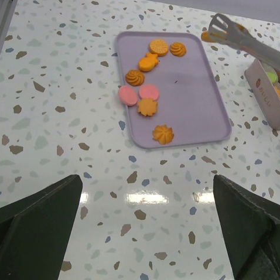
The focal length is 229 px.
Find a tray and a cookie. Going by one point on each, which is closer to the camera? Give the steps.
Tray: pixel (196, 92), depth ≈ 52.7 cm
Cookie: pixel (163, 134), depth ≈ 45.2 cm
Comparison: 45.2 < 52.7
Closer to the camera: cookie
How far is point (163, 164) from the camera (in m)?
0.44
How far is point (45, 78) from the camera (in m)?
0.46
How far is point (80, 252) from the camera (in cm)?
35.1
